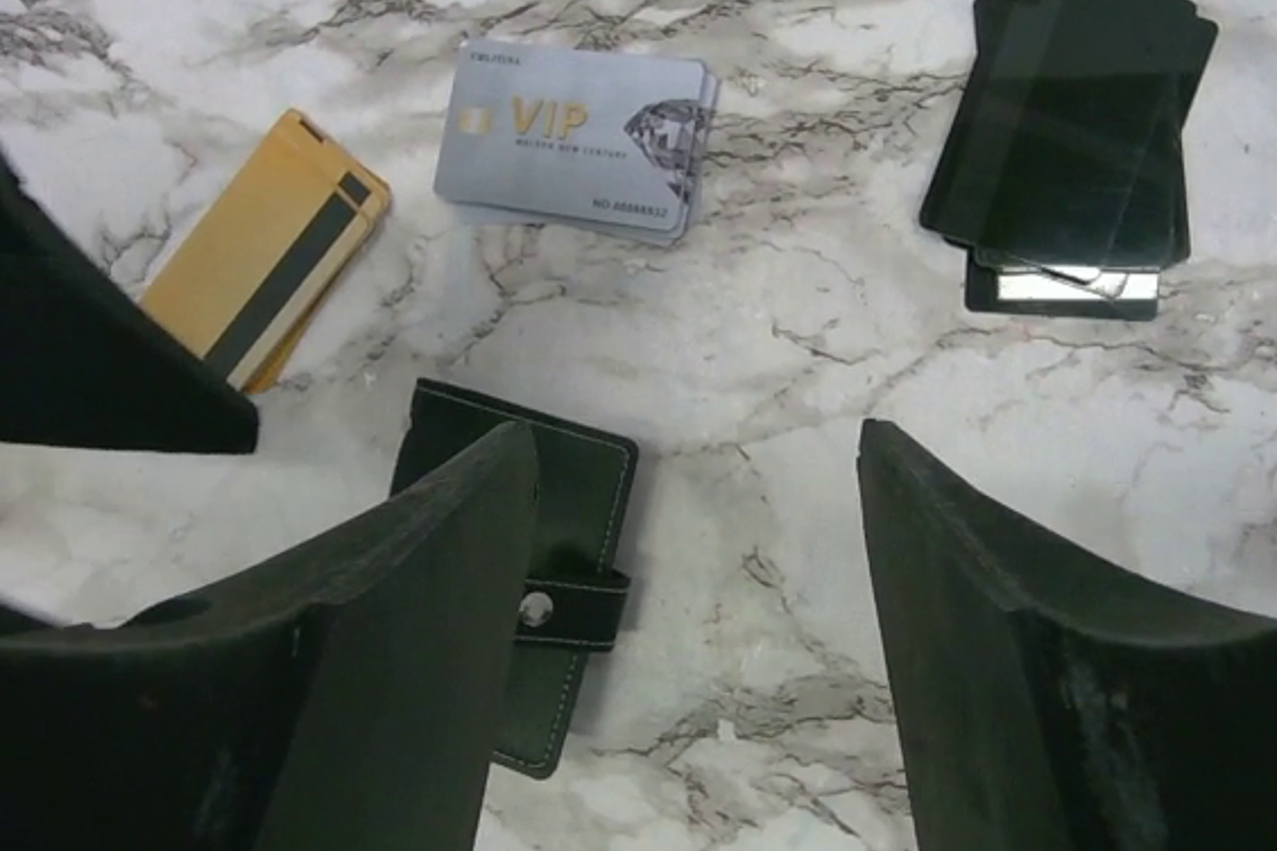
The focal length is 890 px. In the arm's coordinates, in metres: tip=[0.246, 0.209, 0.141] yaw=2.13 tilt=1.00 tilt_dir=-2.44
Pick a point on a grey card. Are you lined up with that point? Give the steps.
Grey card: pixel (567, 134)
Going straight down, the gripper lands at: (803, 434)
Gap right in the image: about -0.072 m
Gap up in the image: about 0.097 m
Image right, in the arm's axes = (cos(yaw), sin(yaw)) = (cos(2.13), sin(2.13)) = (-0.531, 0.848)
Image up, in the arm's axes = (-sin(yaw), cos(yaw)) = (-0.848, -0.531)
Move = gap right * image right + gap up * image up = -0.072 * (-0.531, 0.848) + 0.097 * (-0.848, -0.531) = (-0.044, -0.113) m
Target = tip + move = (0.246, 0.209) + (-0.044, -0.113) = (0.202, 0.096) m
Length of the move = sqrt((-0.044)^2 + (-0.113)^2) = 0.121 m
Lined up (within 0.02 m)? 0.121 >= 0.02, so no
